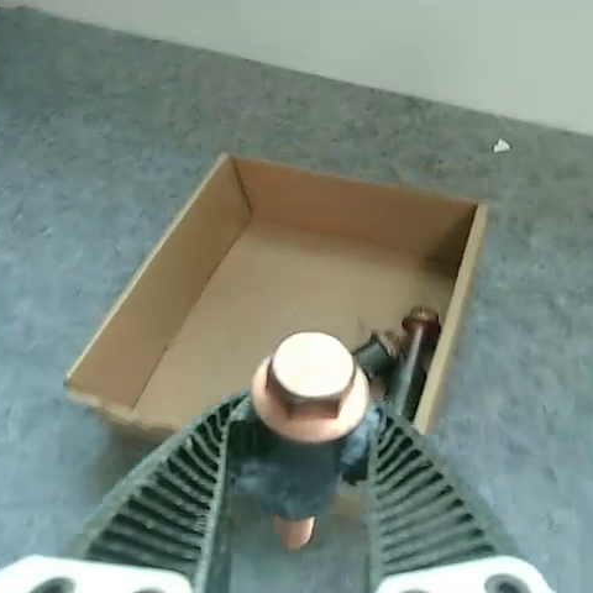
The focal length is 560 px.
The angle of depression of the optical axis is 53°.
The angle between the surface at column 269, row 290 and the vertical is 89°.
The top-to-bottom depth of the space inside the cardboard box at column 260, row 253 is 4.9 centimeters.
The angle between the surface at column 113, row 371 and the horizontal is 89°.
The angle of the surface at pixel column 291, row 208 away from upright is 2°.
